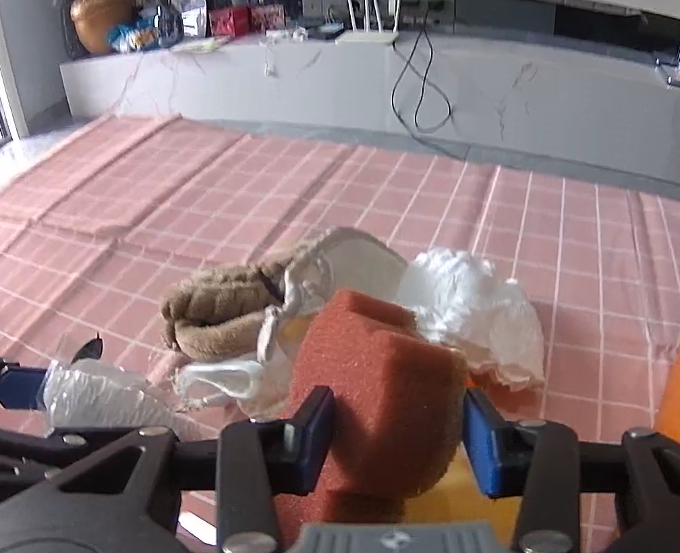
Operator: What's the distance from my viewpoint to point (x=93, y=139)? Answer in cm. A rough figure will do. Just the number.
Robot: 77
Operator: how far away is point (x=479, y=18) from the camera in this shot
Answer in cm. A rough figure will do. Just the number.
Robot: 151
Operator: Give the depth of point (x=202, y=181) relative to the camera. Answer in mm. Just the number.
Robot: 588
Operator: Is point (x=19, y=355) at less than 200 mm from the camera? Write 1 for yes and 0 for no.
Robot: 0
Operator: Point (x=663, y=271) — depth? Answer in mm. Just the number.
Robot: 387
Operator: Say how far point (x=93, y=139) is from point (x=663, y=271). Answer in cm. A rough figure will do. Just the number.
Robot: 84
